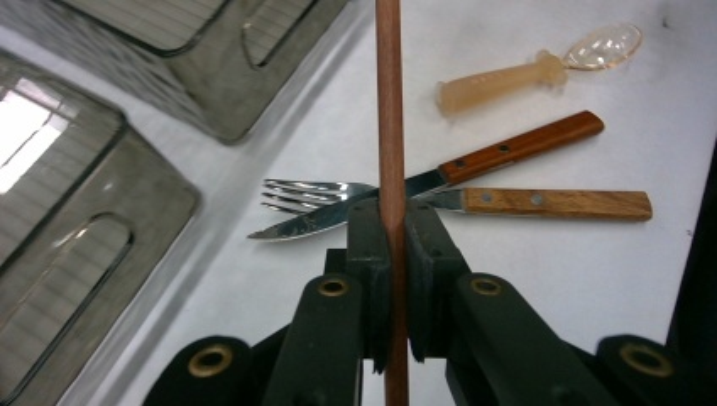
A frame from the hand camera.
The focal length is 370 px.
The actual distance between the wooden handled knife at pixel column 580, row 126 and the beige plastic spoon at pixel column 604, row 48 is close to 2.8 inches.
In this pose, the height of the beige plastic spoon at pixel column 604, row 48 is 0.7 inches.
